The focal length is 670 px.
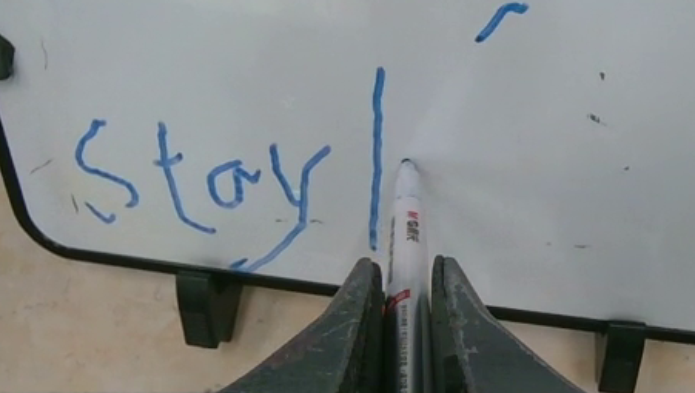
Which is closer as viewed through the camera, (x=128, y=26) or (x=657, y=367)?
(x=128, y=26)

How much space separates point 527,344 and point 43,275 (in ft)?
0.673

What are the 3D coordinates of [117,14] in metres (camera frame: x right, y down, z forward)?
(-0.073, -0.059, 0.225)

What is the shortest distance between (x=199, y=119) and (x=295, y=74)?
0.040 metres

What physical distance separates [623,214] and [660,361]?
0.249ft

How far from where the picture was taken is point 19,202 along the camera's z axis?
27.7 cm

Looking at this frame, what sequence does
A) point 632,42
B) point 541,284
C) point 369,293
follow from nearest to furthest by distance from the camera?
point 369,293
point 632,42
point 541,284

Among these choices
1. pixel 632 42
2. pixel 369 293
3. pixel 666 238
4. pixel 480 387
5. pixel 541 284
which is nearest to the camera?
pixel 480 387

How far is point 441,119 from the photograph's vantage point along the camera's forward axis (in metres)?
0.216

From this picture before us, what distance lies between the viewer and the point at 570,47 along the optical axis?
0.635ft

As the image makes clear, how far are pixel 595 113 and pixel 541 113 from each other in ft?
0.055

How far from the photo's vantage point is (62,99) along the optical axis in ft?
0.810

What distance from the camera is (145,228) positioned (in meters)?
0.269

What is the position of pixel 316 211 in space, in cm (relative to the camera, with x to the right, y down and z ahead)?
(-1.0, 0.5, 24.7)

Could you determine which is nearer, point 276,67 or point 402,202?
point 402,202

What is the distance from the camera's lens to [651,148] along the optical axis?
0.663 ft

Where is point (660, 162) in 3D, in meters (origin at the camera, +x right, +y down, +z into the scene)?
(0.101, -0.011, 0.203)

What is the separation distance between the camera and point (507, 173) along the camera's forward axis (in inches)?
8.65

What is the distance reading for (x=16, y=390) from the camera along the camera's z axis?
281 mm

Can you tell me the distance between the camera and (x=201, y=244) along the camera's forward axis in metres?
0.267

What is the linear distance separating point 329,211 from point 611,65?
0.362 feet

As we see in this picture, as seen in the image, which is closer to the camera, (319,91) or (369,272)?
(369,272)
